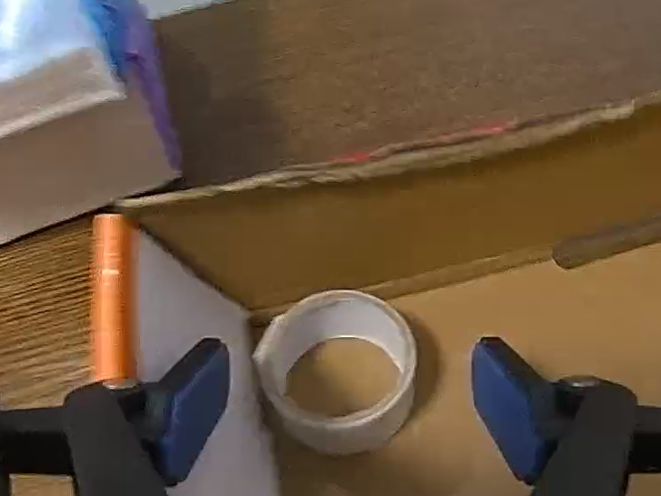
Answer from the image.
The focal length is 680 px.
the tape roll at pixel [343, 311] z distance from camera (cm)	20.0
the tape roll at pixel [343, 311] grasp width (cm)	4.5
